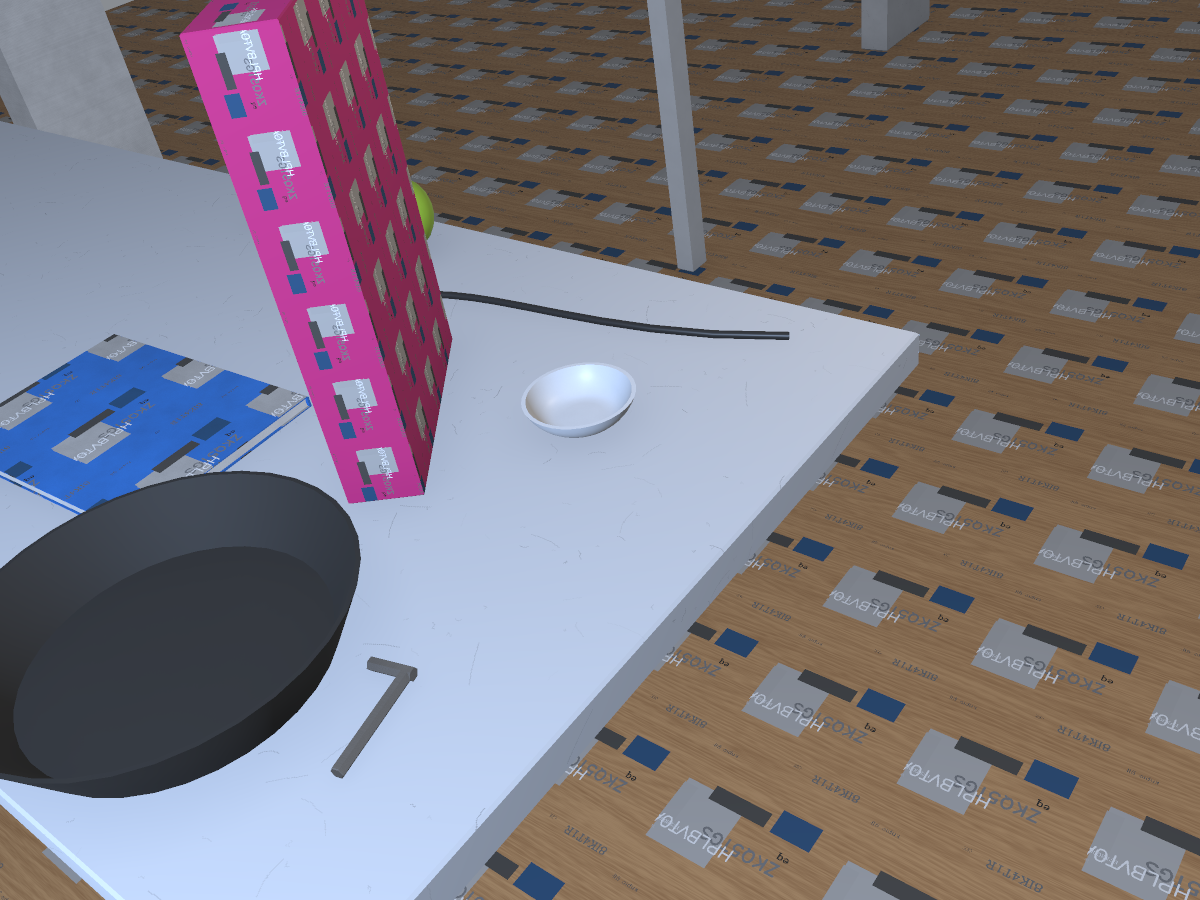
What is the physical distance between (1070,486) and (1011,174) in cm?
108.4

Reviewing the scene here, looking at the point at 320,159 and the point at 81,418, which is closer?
the point at 320,159

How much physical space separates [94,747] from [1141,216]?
224.5 centimetres

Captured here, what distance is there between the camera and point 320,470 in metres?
0.795

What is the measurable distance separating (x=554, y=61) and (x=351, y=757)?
330.7cm

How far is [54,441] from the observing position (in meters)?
0.858

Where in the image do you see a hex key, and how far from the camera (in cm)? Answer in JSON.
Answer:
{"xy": [378, 711], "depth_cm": 59.9}

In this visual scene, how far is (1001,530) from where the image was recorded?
1.627 m

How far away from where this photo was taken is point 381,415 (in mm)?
715

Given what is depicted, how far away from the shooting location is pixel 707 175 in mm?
2735

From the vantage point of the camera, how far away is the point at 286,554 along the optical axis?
2.361ft

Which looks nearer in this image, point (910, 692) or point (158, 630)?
point (158, 630)

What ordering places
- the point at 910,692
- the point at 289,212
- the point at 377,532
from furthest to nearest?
the point at 910,692, the point at 377,532, the point at 289,212

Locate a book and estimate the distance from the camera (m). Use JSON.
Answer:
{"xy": [133, 423], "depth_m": 0.863}

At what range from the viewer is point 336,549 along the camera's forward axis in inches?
26.83

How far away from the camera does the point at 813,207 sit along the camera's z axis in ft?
8.266

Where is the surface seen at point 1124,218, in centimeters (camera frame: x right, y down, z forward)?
(105.8, -46.7, 228.3)

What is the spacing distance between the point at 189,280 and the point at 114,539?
1.379 ft

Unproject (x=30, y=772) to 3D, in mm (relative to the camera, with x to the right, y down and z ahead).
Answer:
(-298, 169, 592)
